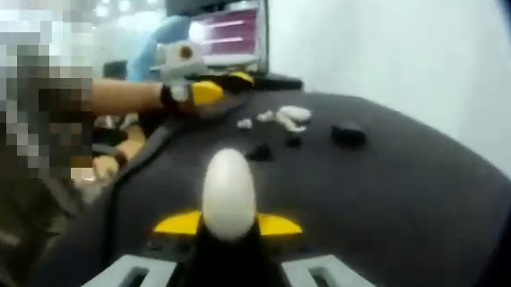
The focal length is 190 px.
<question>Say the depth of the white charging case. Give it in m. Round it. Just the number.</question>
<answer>0.09</answer>
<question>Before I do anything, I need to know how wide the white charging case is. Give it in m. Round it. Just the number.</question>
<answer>0.03</answer>
